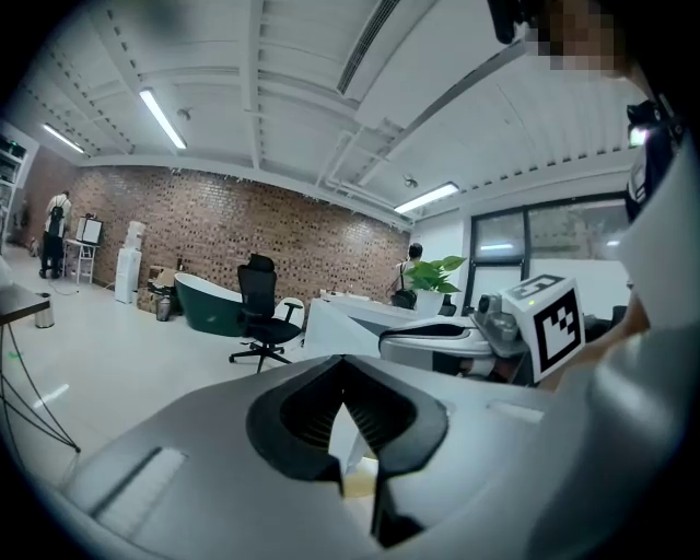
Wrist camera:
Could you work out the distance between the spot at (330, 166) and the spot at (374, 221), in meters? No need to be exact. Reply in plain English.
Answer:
Around 1.4 m.
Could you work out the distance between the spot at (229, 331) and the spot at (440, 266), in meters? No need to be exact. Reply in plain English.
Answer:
Around 2.5 m.
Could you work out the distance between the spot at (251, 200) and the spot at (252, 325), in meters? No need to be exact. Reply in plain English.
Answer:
Around 2.2 m.
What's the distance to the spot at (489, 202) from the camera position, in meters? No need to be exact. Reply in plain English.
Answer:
Roughly 2.1 m.
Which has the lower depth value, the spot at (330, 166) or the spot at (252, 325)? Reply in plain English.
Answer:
Closer: the spot at (252, 325)
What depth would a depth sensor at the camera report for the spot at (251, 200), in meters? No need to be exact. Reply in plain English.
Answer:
2.4 m, roughly.
